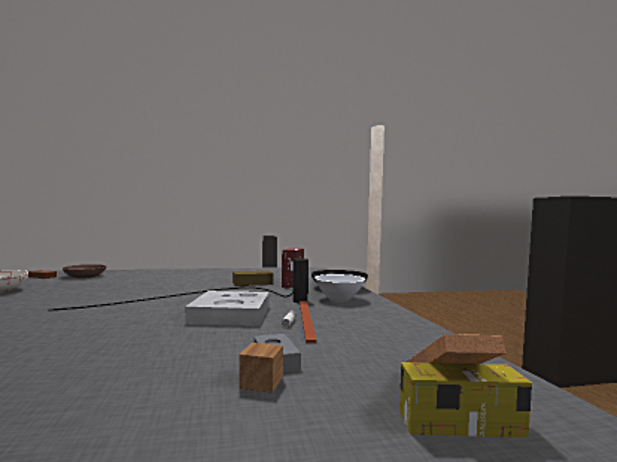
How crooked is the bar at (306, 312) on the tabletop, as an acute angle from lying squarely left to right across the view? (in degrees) Approximately 87°
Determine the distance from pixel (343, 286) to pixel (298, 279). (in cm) Approximately 8.9 cm
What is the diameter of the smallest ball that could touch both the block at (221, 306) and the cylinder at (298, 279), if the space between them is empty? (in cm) Approximately 6.3 cm
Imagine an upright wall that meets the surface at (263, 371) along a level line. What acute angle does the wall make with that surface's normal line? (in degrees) Approximately 90°
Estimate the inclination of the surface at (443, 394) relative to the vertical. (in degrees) Approximately 0°
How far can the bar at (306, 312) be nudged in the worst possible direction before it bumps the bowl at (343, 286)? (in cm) Approximately 4.1 cm
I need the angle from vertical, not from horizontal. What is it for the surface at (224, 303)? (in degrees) Approximately 88°
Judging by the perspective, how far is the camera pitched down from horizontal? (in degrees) Approximately 2°
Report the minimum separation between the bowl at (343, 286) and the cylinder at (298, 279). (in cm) Approximately 1.6 cm
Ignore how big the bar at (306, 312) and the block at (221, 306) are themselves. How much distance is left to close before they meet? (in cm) Approximately 5.9 cm
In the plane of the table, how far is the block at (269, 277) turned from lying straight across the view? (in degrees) Approximately 19°
